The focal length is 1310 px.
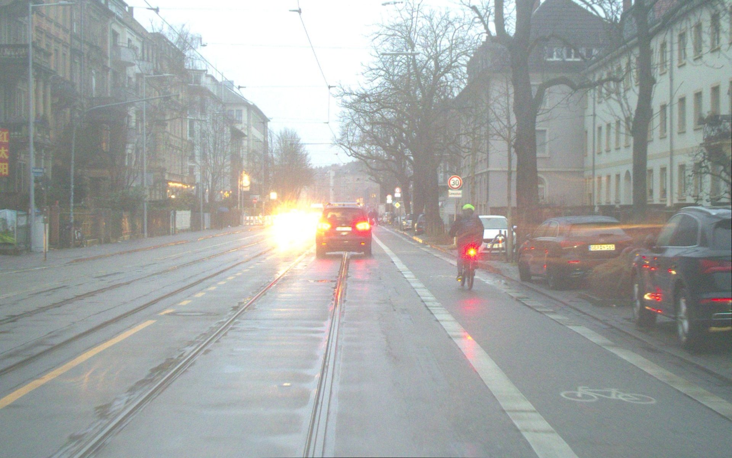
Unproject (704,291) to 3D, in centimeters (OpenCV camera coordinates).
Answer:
(380, 74, 1456)

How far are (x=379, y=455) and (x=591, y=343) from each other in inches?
319

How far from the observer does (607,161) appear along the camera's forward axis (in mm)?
79405

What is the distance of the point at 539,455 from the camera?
845cm

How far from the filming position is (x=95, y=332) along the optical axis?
53.6 ft

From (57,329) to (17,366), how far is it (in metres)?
3.81

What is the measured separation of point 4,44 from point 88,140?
7452mm

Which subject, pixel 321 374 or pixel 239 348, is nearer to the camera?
pixel 321 374

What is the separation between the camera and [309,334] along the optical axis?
16551 millimetres

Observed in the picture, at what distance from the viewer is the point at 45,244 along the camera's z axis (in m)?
45.7

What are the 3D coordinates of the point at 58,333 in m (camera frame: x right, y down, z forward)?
(-3.85, 1.37, 16.49)

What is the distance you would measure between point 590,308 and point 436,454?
43.9 feet

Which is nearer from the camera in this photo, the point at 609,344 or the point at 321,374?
the point at 321,374

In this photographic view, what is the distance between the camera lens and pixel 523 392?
1149 cm

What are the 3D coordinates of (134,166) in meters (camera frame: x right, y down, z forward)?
(-12.39, -3.12, 70.75)

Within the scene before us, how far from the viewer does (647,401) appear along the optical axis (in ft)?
37.5

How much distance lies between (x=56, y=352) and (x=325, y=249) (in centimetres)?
2815

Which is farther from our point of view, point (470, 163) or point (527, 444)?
point (470, 163)

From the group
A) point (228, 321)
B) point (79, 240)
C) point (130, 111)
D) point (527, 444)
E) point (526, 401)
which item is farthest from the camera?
point (130, 111)

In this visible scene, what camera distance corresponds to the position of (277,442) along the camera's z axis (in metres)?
8.88

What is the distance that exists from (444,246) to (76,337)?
41.1 m

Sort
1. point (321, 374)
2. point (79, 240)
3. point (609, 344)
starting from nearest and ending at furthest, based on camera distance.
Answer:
point (321, 374) < point (609, 344) < point (79, 240)

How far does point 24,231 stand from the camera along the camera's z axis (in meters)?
48.1
